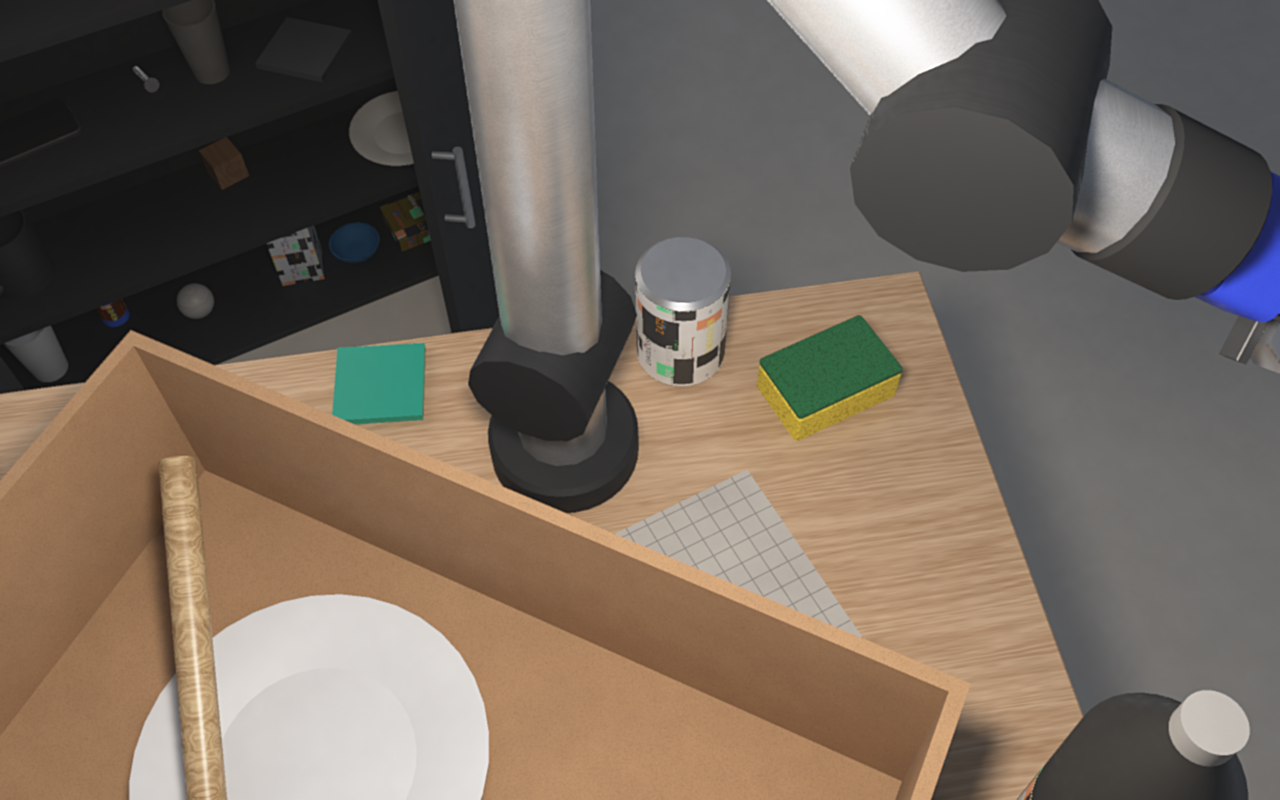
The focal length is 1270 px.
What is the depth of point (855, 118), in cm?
233.2
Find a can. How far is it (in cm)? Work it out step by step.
Pixel: (682, 310)
Edges: (683, 237), (683, 386)
Apparent size = 386 − 237 = 149 px
Actual size ≈ 12.4 cm
Distance from the camera = focal length × actual size / apparent size = 1270 × 12.4 / 149 = 105.7 cm
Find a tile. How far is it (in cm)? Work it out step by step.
Pixel: (380, 383)
Edges: (334, 386), (424, 381)
Apparent size = √((424 − 334)² + (386 − 381)²) = 90 px
Actual size ≈ 7.4 cm
Distance from the camera = focal length × actual size / apparent size = 1270 × 7.4 / 90 = 104.4 cm
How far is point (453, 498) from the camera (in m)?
0.829
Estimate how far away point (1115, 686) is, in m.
1.721
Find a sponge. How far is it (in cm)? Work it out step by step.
Pixel: (828, 377)
Edges: (769, 404), (887, 349)
Apparent size = √((887 − 769)² + (404 − 349)²) = 130 px
Actual size ≈ 10.5 cm
Distance from the camera = focal length × actual size / apparent size = 1270 × 10.5 / 130 = 102.6 cm
